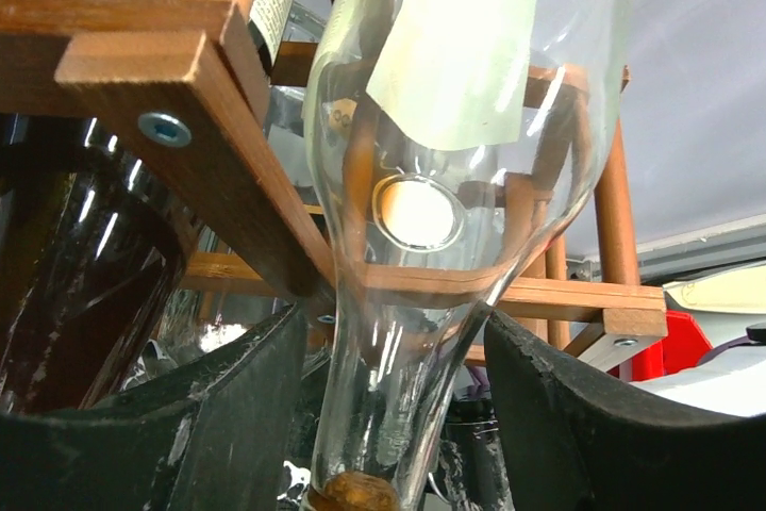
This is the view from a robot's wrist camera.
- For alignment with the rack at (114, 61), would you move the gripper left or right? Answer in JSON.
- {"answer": "left"}
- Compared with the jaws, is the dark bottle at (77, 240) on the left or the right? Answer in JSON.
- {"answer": "left"}
